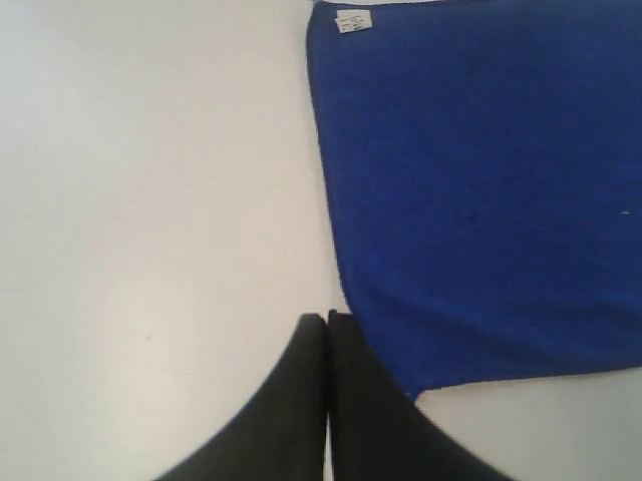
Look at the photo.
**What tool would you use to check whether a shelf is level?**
A spirit level

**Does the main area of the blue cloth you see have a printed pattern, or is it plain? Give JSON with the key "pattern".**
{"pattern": "plain"}

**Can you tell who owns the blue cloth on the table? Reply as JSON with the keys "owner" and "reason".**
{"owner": null, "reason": "I can't tell who owns it from a photo"}

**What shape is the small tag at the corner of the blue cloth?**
The tag is roughly rectangular.

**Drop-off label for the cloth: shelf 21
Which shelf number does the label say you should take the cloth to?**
Shelf 21

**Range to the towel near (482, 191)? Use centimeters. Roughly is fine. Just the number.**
34

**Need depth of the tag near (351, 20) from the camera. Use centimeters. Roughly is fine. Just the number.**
39

